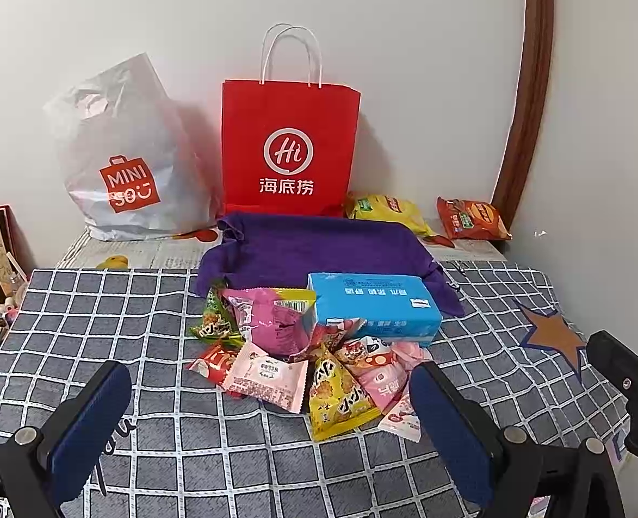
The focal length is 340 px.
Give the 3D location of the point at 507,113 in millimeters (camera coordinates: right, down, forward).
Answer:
(480, -355, 678)

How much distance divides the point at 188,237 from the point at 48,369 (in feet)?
1.144

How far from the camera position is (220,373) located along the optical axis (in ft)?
1.018

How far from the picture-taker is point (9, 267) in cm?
56.4

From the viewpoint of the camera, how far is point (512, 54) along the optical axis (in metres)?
0.589

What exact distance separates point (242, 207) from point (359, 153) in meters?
0.276

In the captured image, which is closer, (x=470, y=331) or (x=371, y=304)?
(x=371, y=304)

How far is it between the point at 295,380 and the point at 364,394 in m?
0.067

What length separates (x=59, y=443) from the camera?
50 mm

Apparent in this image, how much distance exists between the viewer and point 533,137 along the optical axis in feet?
2.162

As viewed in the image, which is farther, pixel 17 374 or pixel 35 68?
pixel 35 68

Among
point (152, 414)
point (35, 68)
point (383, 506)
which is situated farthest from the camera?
point (35, 68)

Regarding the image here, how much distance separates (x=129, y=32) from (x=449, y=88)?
2.157 ft

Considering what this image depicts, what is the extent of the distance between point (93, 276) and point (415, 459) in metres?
0.470

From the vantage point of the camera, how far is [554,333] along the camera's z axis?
451mm

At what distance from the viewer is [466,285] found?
537 mm

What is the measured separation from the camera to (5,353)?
26.0 cm

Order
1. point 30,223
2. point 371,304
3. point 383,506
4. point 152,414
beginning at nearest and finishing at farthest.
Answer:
point 383,506, point 152,414, point 371,304, point 30,223

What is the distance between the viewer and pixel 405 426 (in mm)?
287

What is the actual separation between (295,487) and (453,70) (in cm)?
77.3

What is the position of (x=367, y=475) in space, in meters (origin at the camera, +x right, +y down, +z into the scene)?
(0.050, 0.191, 0.251)

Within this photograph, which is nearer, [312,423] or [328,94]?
[312,423]

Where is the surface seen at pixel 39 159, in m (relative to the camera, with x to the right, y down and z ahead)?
(-0.599, -0.229, 0.519)
